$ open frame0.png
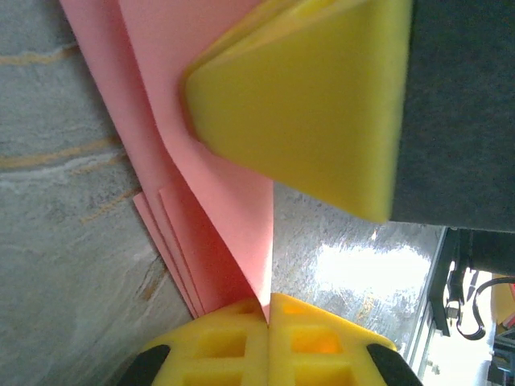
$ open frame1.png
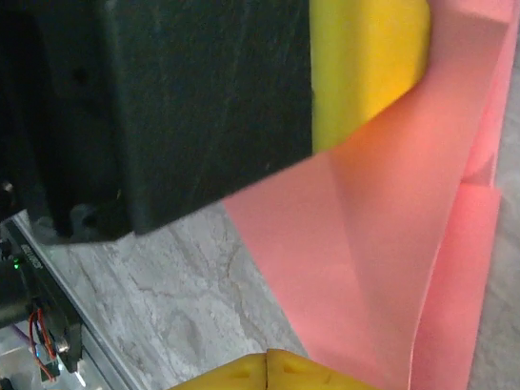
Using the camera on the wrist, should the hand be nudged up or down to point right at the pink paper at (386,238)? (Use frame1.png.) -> Up.
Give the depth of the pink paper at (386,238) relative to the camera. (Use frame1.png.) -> 3.9 inches.
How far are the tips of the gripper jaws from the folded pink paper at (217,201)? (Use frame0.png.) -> 1.5 inches.
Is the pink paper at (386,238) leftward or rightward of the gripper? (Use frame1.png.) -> Right.
